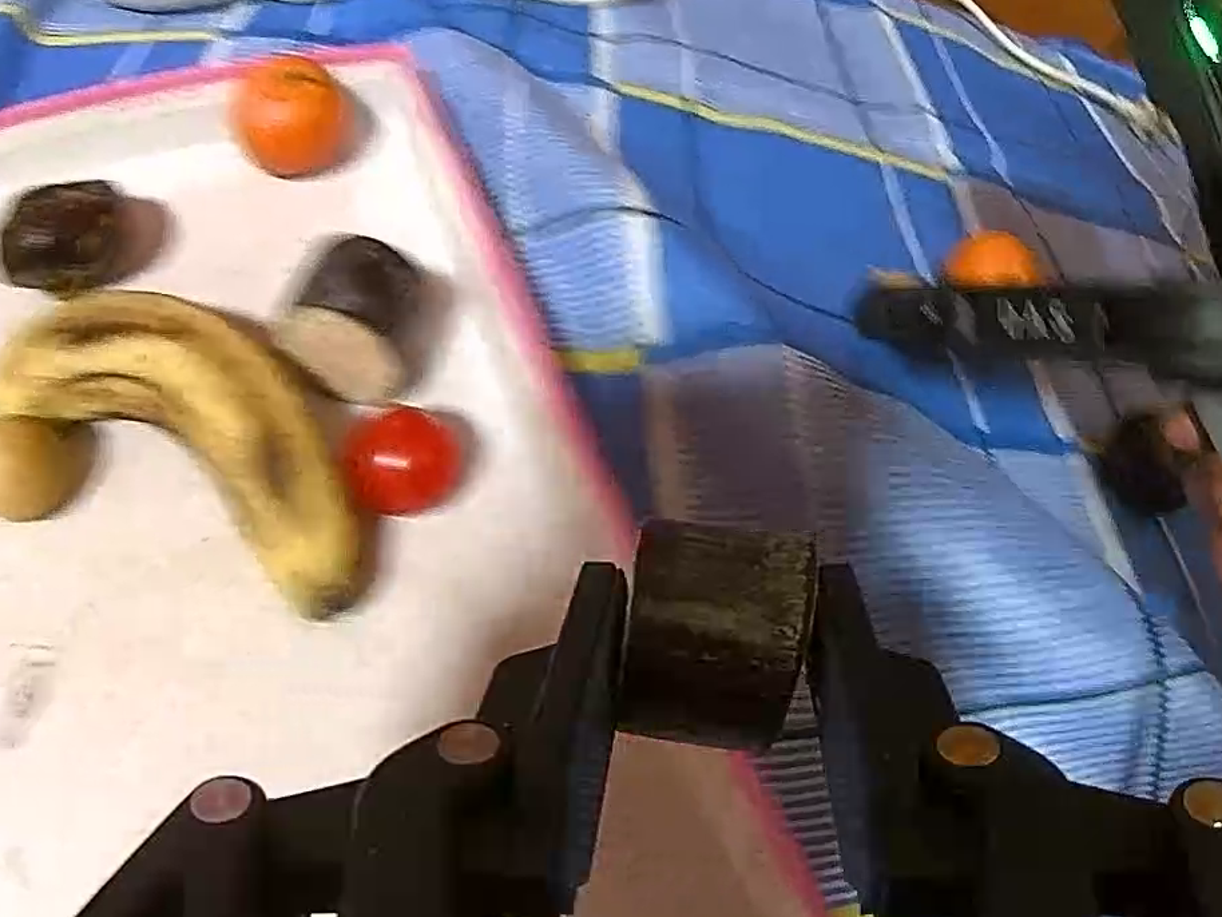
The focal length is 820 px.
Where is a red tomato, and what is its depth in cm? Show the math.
Pixel: (401, 461)
Opposite edges: (384, 412), (420, 510)
Apparent size = √((420 − 384)² + (510 − 412)²) = 104 px
Real size ≈ 2.3 cm
Depth = focal length × real size ÷ apparent size = 820 × 2.3 ÷ 104 = 18.1 cm
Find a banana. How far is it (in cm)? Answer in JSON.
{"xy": [171, 364], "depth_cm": 16.0}
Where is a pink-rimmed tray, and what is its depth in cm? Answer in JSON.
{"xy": [142, 678], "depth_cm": 13.7}
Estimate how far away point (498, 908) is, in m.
0.062
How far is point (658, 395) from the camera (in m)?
0.228
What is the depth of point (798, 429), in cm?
21.5
